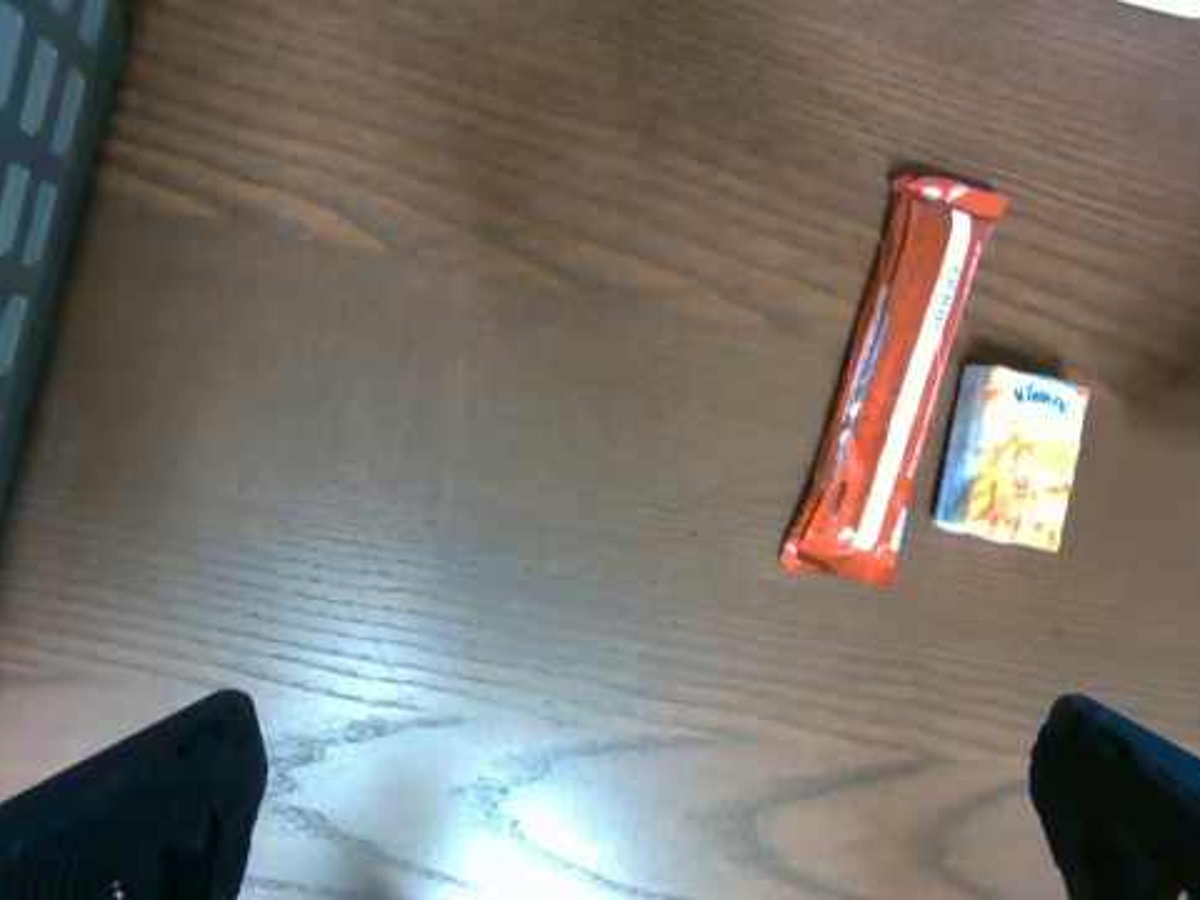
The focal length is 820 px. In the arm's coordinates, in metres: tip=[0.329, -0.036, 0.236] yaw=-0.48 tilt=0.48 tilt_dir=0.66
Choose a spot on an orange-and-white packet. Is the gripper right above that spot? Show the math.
Orange-and-white packet: pixel (846, 533)
Where the gripper would land: (509, 519)
Gap right in the image ≈ 0.141 m
Gap up in the image ≈ -0.005 m
Image right, in the arm's axes = (cos(yaw), sin(yaw)) = (cos(-0.48), sin(-0.48)) = (0.887, -0.462)
Image up, in the arm's axes = (-sin(yaw), cos(yaw)) = (0.462, 0.887)
Move = gap right × image right + gap up × image up = 0.141 × (0.887, -0.462) + (-0.005) × (0.462, 0.887) = (0.123, -0.070) m
Goal = tip + move = (0.329, -0.036) + (0.123, -0.070) = (0.452, -0.106) m
Distance to move = √(0.123² + (-0.070)²) = 0.142 m
Lined up (within 0.02 m)? 0.142 ≥ 0.02, so no
